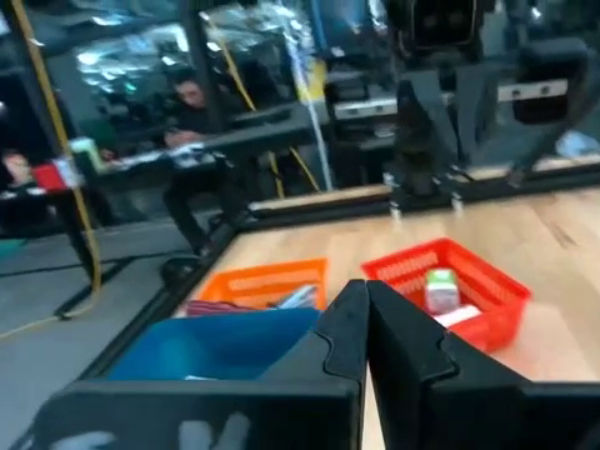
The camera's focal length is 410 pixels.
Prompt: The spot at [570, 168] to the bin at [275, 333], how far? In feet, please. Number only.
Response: 2.0

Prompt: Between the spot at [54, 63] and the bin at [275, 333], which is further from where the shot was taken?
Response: spot at [54, 63]

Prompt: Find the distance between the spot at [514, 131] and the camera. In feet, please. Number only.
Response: 1.0

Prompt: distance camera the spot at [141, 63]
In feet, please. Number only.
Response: 11.2

